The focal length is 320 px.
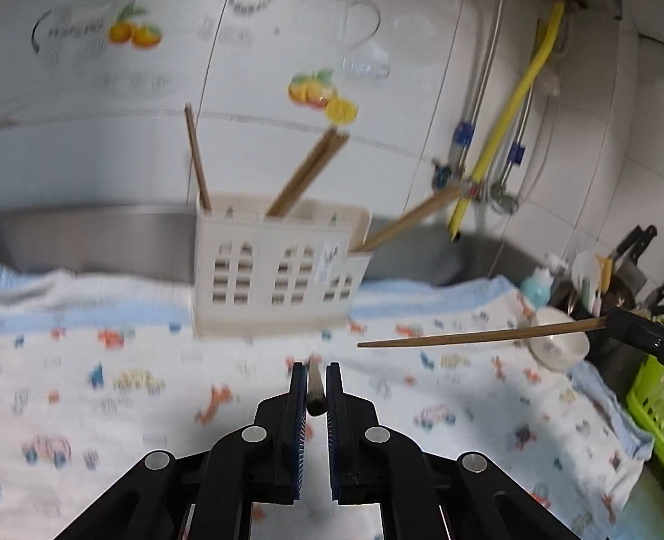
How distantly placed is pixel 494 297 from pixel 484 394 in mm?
247

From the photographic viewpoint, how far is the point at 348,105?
0.376m

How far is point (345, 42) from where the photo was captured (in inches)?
12.82

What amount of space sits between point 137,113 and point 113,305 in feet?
0.725

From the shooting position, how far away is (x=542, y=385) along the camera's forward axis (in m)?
0.385

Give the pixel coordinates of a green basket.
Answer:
(663, 402)

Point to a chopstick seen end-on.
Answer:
(315, 397)

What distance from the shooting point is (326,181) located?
421 millimetres

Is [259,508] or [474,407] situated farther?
[474,407]

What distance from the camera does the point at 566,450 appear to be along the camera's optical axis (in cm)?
27.3

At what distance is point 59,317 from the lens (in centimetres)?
26.0

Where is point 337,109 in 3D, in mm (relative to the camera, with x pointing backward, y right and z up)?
(-374, 9, 209)

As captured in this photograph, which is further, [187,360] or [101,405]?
[187,360]

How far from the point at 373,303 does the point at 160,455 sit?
0.429 meters

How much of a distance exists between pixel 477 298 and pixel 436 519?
22.30 inches

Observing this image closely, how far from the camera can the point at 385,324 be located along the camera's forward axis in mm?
432

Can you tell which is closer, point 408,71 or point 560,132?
point 408,71

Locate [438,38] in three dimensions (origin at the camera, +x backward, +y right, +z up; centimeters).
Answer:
(-36.4, 16.5, 35.5)

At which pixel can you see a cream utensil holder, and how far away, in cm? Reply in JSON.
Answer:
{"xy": [274, 269], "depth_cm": 30.6}

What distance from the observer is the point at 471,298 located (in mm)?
556
